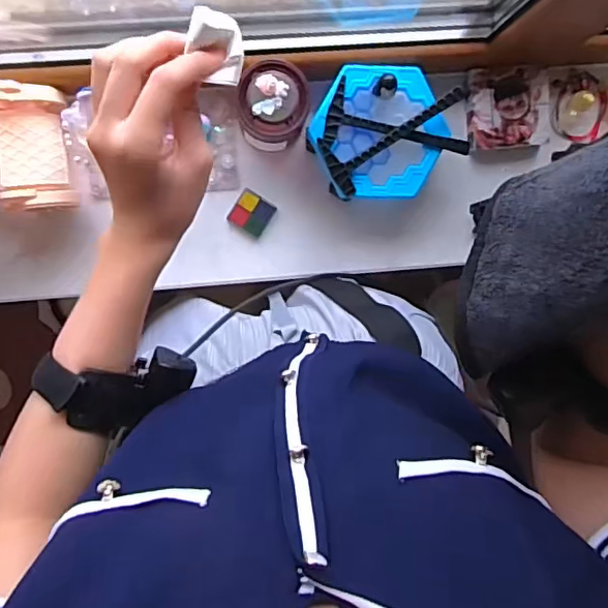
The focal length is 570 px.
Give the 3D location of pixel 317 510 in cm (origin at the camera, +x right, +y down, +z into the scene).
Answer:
(0.6, 9.1, 25.3)

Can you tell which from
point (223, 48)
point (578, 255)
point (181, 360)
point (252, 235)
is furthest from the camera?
point (252, 235)

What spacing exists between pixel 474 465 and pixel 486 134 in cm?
41.9

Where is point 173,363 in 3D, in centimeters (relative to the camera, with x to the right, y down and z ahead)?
(-8.8, 4.0, 38.5)

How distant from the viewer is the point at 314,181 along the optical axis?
601 millimetres

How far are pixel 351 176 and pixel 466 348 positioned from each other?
30.6cm

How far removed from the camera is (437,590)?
212 mm

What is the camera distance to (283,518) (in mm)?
248

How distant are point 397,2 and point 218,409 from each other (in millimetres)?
415

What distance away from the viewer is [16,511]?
326 millimetres

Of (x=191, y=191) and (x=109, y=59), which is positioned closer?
(x=109, y=59)

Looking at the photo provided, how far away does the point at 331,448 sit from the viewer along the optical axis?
0.947ft

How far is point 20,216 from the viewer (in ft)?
1.853

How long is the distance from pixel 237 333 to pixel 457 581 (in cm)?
31.3

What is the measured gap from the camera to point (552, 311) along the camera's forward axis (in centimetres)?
22.8

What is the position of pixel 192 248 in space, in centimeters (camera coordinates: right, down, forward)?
(-11.4, -5.7, 59.1)

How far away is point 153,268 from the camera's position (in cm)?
34.2

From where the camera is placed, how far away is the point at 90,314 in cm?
33.9

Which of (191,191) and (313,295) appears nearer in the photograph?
(191,191)

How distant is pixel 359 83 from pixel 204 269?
237 millimetres

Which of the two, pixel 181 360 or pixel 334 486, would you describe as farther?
pixel 181 360

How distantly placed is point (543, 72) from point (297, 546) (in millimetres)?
541

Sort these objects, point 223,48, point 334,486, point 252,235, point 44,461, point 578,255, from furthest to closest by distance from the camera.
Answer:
point 252,235
point 44,461
point 223,48
point 334,486
point 578,255
